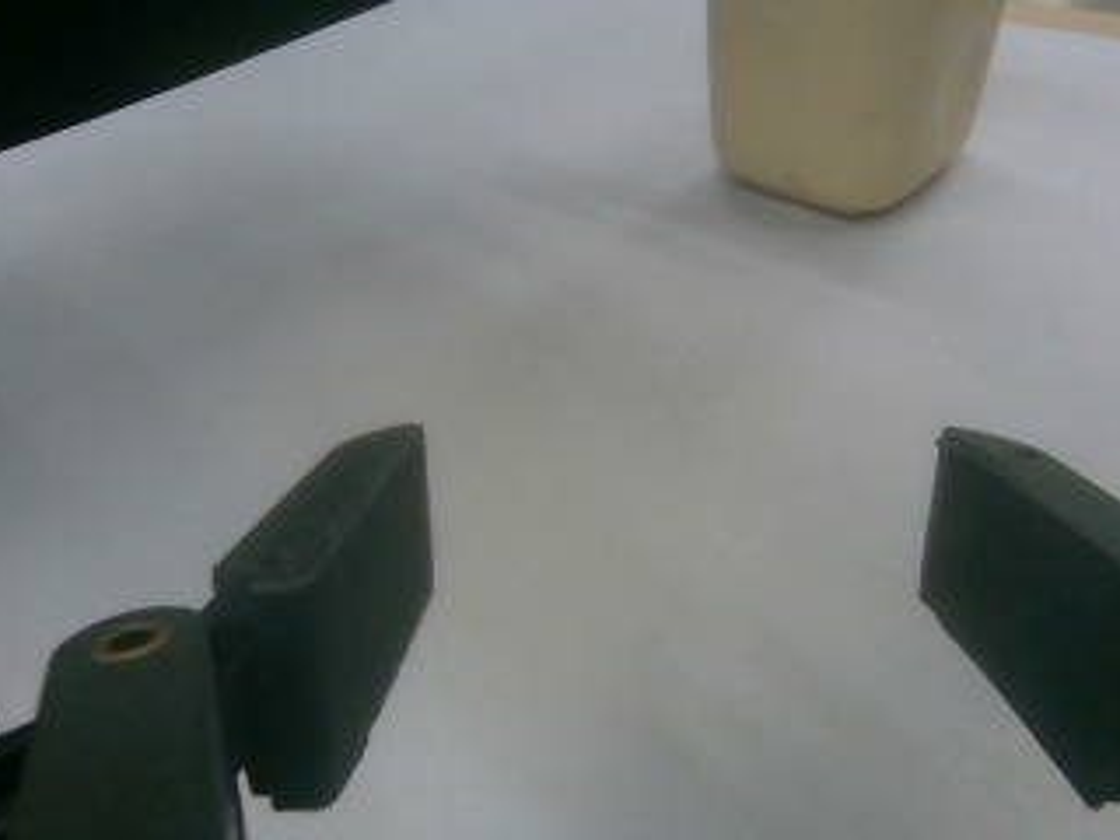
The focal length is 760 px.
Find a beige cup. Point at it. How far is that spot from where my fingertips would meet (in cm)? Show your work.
Where the fingertips would meet: pixel (668, 464), depth ≈ 11.2 cm
Beige cup: pixel (848, 78), depth ≈ 24.3 cm
Ahead = object depth − fingertip depth = 24.3 − 11.2 = 13.1 cm
Right of the fingertips ≈ 6.8 cm
Down from the fingertips ≈ -11.6 cm
Distance = √(ahead² + right² + down²) = √(13.1² + 6.8² + (-11.6)²) = 18.8 cm
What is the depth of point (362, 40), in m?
0.488
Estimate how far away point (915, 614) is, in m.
0.171
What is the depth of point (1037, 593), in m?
0.080
